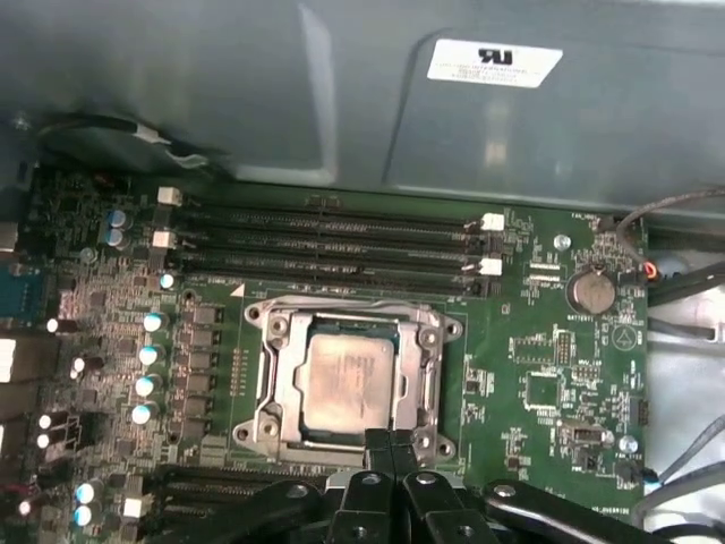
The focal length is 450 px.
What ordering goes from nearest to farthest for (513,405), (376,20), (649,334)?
(376,20)
(513,405)
(649,334)

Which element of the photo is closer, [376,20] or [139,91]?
[376,20]

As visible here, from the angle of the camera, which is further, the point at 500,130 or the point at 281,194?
the point at 281,194

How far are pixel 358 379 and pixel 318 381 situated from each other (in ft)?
0.059

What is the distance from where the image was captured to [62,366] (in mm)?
207

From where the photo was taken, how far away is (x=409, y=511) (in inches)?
4.17

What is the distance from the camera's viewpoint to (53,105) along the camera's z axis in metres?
0.155

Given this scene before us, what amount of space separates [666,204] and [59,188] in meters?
0.277

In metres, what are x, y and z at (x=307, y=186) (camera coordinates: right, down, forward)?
(-0.026, -0.044, 0.221)

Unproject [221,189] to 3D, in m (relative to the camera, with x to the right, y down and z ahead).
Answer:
(-0.067, -0.042, 0.218)

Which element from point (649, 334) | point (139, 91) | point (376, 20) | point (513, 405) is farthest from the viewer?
point (649, 334)

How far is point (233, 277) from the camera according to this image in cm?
21.4

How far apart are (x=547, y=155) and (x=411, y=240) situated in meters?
0.073

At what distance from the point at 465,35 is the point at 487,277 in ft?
0.392

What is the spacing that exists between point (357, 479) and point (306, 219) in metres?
0.132

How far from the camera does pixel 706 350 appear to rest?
0.231m

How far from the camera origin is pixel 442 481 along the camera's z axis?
115 mm

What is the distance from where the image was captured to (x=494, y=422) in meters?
0.211

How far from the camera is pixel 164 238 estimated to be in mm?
197

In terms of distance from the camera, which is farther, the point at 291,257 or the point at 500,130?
the point at 291,257

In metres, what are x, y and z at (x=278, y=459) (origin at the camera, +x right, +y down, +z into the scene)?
(-0.037, 0.083, 0.205)

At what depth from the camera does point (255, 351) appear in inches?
8.29

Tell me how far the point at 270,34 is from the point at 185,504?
19.3 cm
